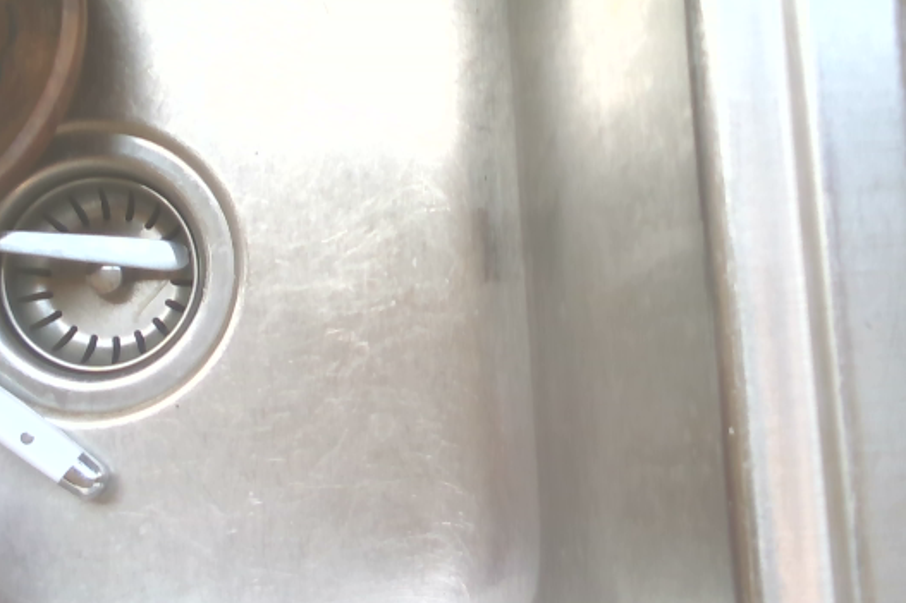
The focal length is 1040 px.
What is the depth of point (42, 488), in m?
0.399
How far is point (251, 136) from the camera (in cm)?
40.8
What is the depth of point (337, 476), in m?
0.401
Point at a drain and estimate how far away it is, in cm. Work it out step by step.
Location: (90, 316)
Edge pixels: (92, 179), (106, 371)
Size in pixels = √((106 − 92)² + (371 − 179)²) = 193 px
Physical size ≈ 7.5 cm
Distance = focal length × physical size / size in pixels = 1040 × 7.5 / 193 = 40.4 cm
